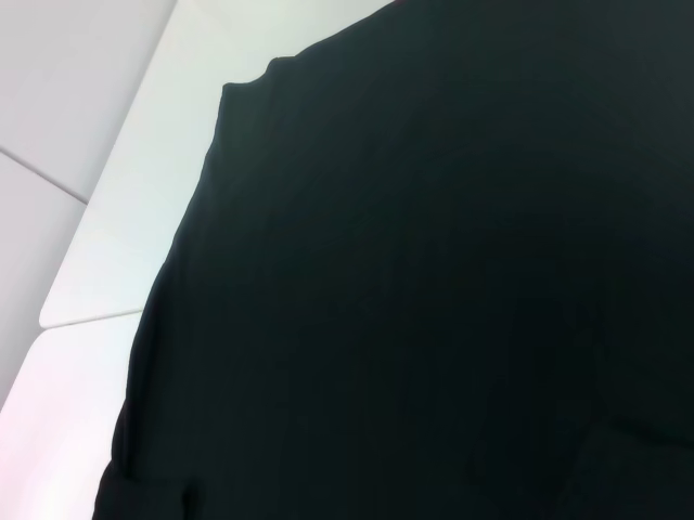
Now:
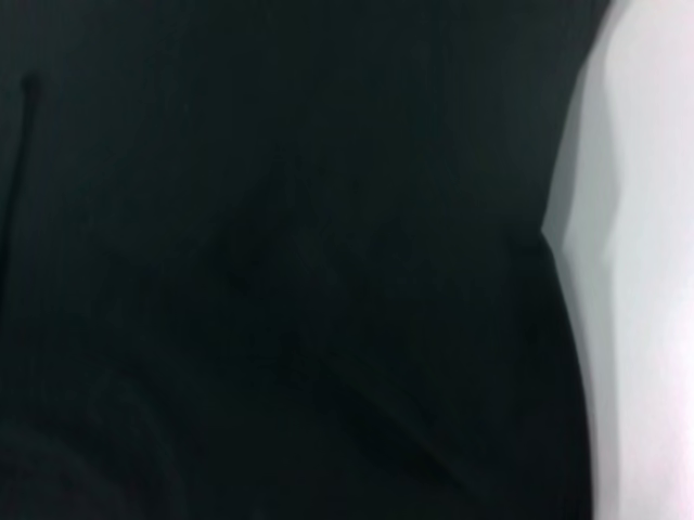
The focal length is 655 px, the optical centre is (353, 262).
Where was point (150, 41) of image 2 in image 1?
[323, 467]
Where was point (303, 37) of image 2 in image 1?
[498, 500]
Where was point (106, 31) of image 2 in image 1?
[275, 446]
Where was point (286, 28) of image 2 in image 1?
[477, 486]
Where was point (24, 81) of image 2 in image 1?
[186, 483]
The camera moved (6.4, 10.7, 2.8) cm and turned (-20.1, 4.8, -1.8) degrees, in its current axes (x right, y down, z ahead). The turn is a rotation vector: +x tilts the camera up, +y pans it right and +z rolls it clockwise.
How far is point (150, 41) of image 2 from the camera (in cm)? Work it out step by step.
Match in image 1: (323, 467)
Lens distortion: small
Corrected for the turn = (323, 467) rotated by (20.1, -4.8, 1.8) degrees = (267, 230)
Shift in y = 230 − 41 = 189 px
Pixels from centre = 230 − 262 = -32 px
Depth = (focal length × move down − pixels from centre × move ahead) ÷ shift = (655 × 10.7 − (-32) × 2.8) ÷ 189 = (7008.5 − (-89.6)) ÷ 189 = 7098.1 ÷ 189 = 37.6 cm
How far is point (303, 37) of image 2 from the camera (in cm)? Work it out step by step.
Match in image 1: (498, 500)
Lens distortion: small
Corrected for the turn = (498, 500) rotated by (20.1, -4.8, 1.8) degrees = (430, 262)
Shift in y = 262 − 37 = 225 px
Pixels from centre = 262 − 262 = 0 px
Depth = (focal length × move down − pixels from centre × move ahead) ÷ shift = (655 × 10.7 − 0 × 2.8) ÷ 225 = (7008.5 − 0) ÷ 225 = 7008.5 ÷ 225 = 31.1 cm
